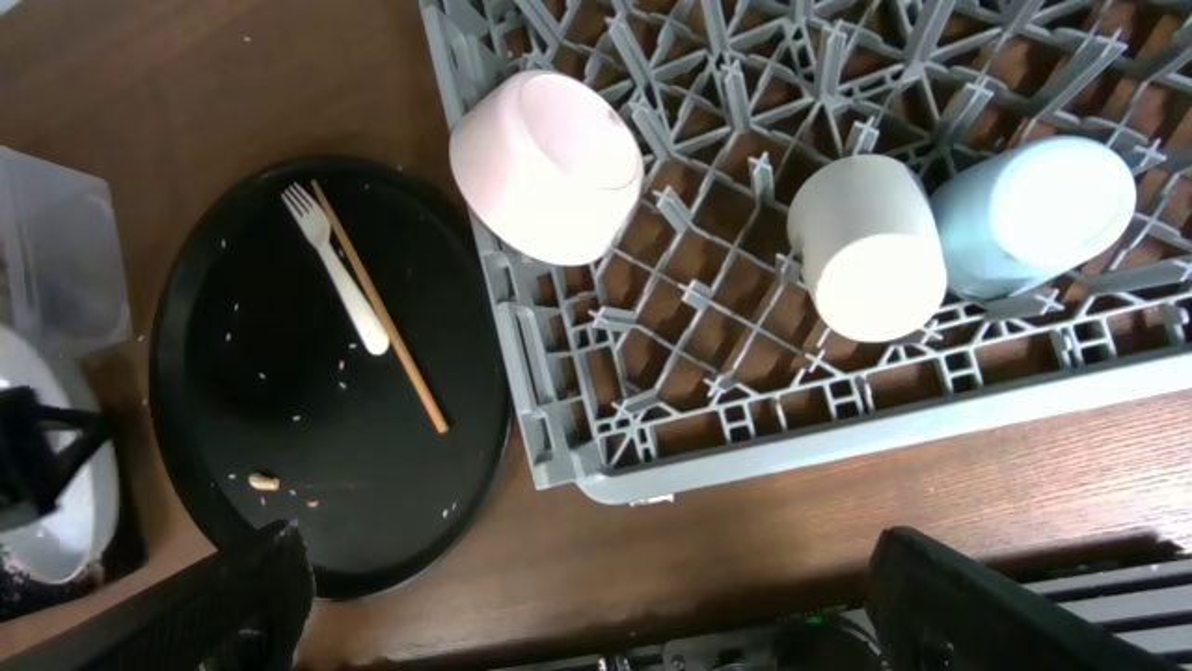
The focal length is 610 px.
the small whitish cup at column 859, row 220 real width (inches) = 2.5
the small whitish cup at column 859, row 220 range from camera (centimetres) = 28.1
